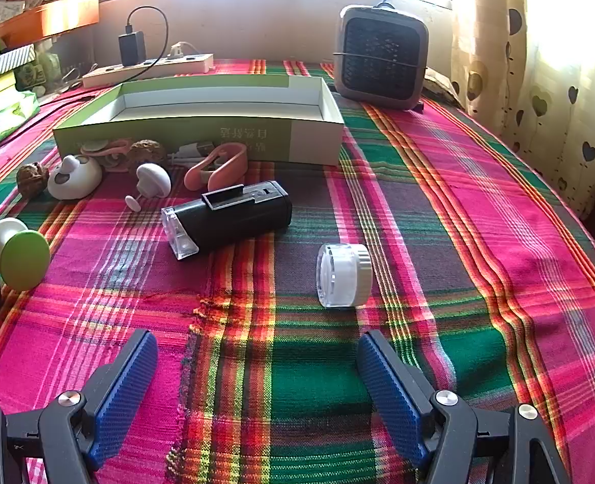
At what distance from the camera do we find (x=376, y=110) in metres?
0.352

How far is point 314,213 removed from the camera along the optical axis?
0.188 metres

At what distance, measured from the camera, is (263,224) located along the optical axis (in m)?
0.163

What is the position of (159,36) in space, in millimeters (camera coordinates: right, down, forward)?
(-301, -486, 565)

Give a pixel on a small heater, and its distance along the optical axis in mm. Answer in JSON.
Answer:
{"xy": [381, 57], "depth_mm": 326}

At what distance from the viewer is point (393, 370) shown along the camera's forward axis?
8.8 cm

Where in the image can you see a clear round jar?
[343, 274]

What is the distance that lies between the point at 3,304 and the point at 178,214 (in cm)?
11.4

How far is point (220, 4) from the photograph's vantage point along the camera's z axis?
530 mm

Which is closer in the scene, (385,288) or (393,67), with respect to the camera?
(385,288)

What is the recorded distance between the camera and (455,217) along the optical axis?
20.2 cm

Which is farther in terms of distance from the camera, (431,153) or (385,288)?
(431,153)

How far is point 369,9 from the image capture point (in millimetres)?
298

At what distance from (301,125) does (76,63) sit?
0.687 metres

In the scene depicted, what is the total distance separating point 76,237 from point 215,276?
95mm

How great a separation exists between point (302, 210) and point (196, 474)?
150 mm

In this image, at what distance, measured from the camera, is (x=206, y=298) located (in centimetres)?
13.4

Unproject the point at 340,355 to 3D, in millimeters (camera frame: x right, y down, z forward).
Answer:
(18, 45, 119)

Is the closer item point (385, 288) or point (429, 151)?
point (385, 288)
